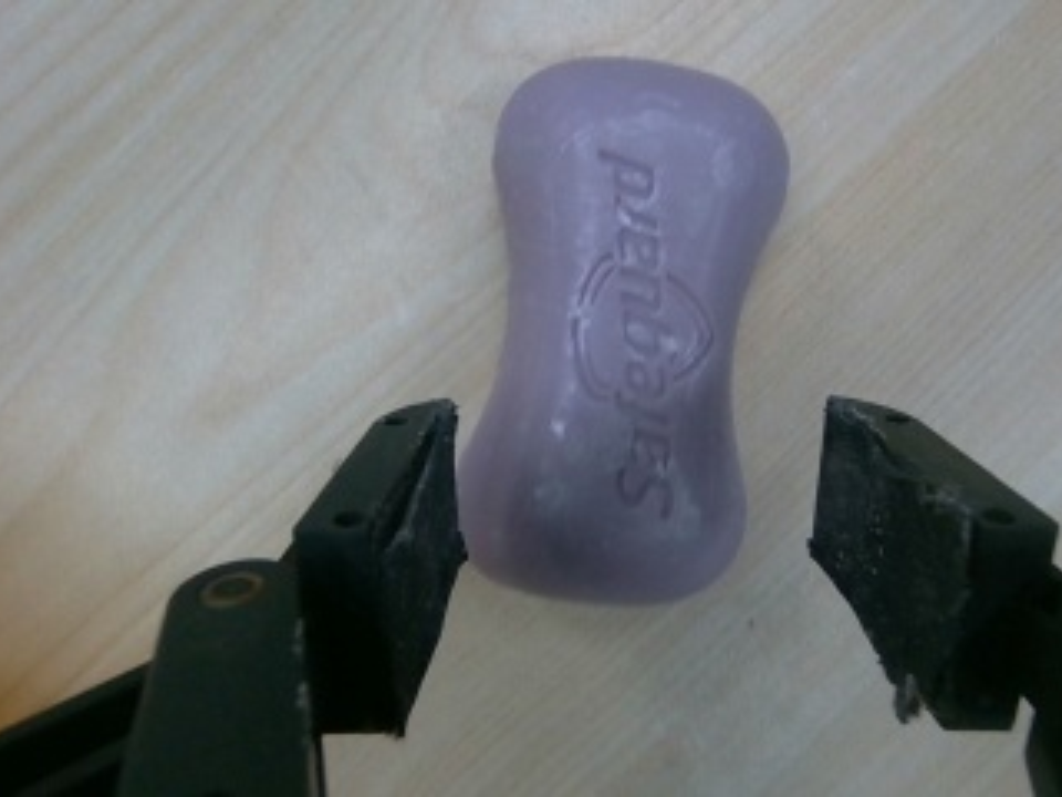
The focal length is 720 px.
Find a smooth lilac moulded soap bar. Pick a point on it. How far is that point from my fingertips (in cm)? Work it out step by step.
Where the fingertips would meet: pixel (642, 446), depth ≈ 11.4 cm
Smooth lilac moulded soap bar: pixel (642, 147), depth ≈ 11.0 cm
Ahead = object depth − fingertip depth = 11.0 − 11.4 = -0.4 cm
Right of the fingertips ≈ 0.0 cm
Down from the fingertips ≈ -4.6 cm
Straight-line distance = √(ahead² + right² + down²) = √((-0.4)² + 0.0² + (-4.6)²) = 4.6 cm
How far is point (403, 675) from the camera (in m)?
0.07
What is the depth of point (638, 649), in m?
0.15
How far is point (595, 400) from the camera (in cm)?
11.2
